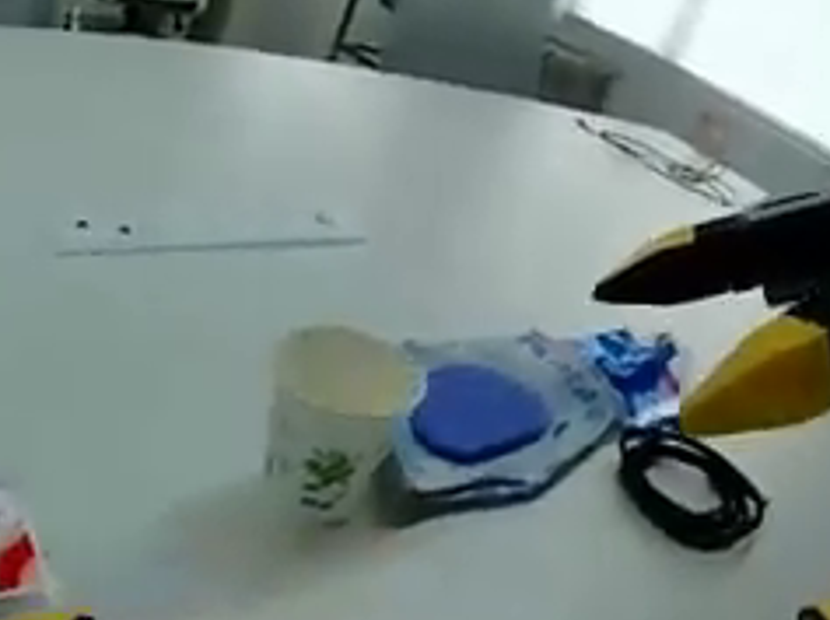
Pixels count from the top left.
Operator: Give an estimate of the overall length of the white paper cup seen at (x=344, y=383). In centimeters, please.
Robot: 9cm
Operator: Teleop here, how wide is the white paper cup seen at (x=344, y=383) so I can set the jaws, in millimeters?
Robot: 57mm
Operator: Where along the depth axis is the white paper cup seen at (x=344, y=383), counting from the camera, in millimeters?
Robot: 364mm
